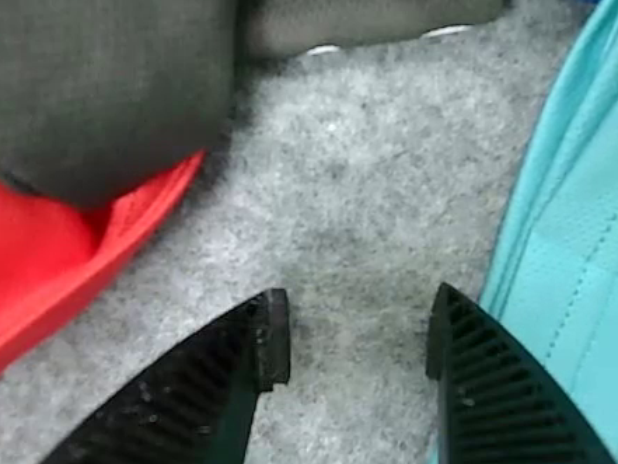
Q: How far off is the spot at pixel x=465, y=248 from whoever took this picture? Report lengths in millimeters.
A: I'd say 129 mm.
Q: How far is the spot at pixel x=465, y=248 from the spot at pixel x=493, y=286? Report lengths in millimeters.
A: Roughly 9 mm in a straight line.
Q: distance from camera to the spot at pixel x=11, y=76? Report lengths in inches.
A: I'd say 3.2 in.
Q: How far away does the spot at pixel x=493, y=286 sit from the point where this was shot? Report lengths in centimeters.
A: I'd estimate 12.8 cm.
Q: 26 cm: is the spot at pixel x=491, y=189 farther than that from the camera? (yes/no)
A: no
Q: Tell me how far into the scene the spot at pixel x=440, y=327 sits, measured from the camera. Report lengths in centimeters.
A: About 11.3 cm from the camera.
